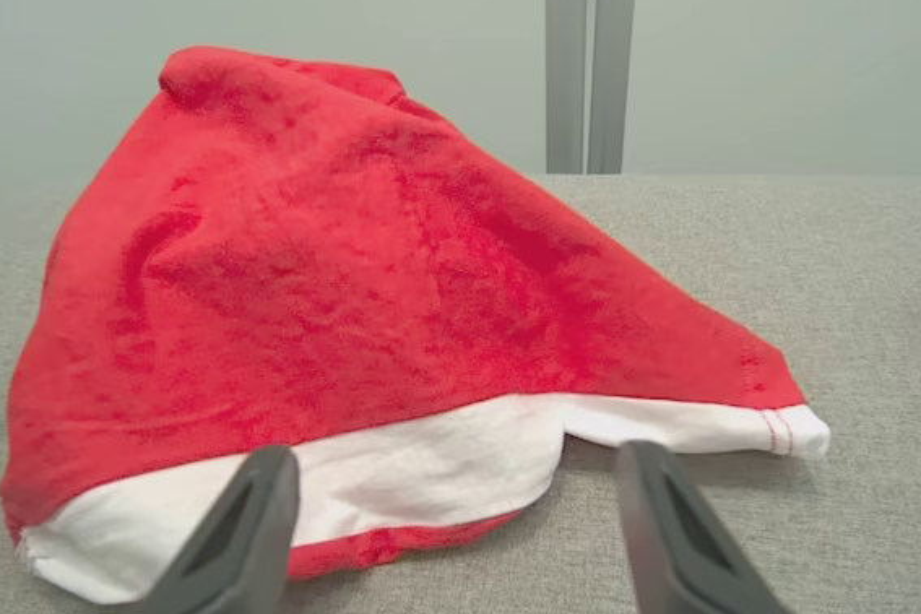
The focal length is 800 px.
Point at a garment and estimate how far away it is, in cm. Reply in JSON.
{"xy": [332, 289], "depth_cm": 24.5}
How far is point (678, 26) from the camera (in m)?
0.698
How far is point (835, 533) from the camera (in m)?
0.246
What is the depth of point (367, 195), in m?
0.249
